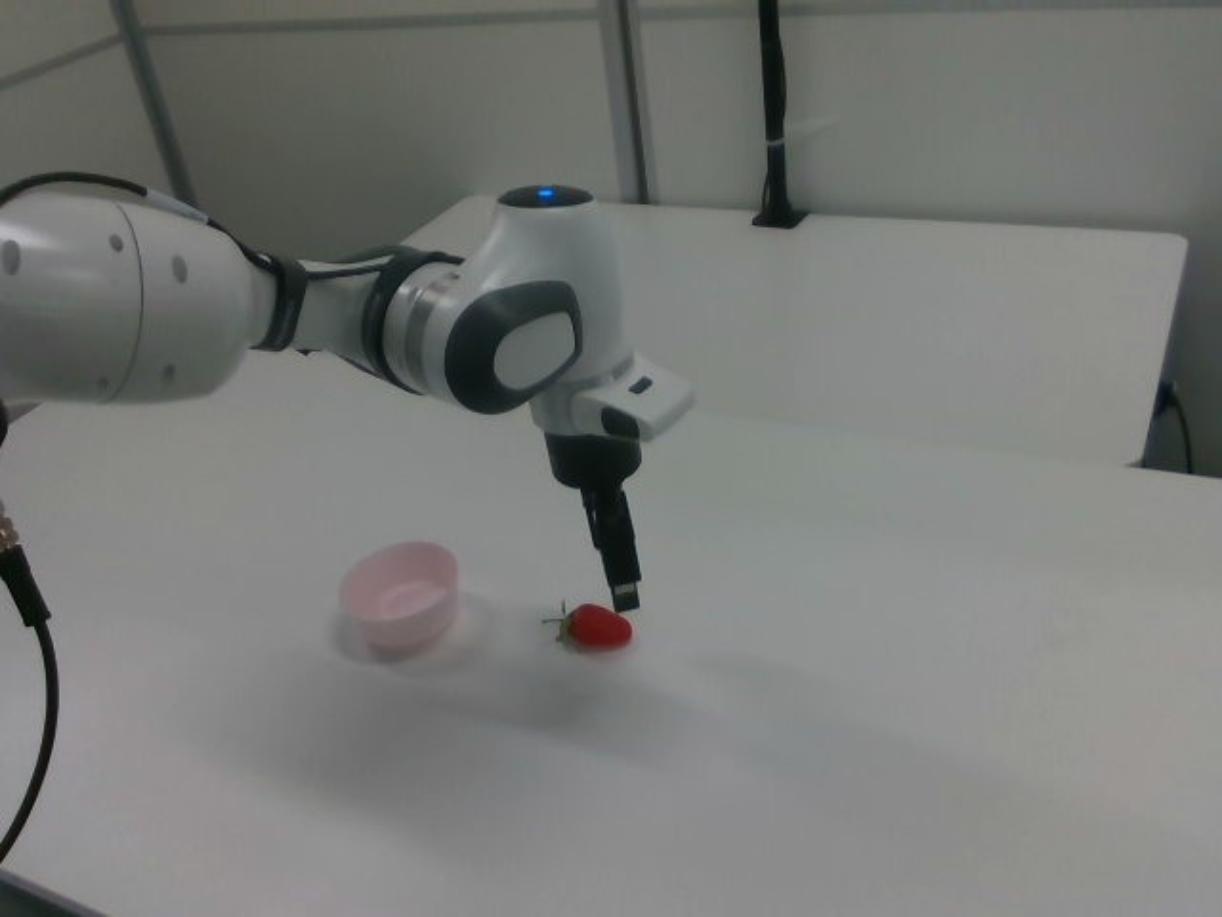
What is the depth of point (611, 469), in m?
0.906
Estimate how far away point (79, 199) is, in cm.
60.0
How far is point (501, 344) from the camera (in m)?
0.770
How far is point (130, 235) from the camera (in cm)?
59.7
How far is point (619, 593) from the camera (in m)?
0.941
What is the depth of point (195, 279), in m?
0.613
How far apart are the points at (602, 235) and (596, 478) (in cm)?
19.2
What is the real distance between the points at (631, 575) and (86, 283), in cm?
47.4
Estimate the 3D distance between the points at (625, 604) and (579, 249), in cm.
30.2
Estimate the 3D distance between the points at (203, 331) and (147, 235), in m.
0.056
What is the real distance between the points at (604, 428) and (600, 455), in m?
0.039
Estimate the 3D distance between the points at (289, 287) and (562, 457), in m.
0.246
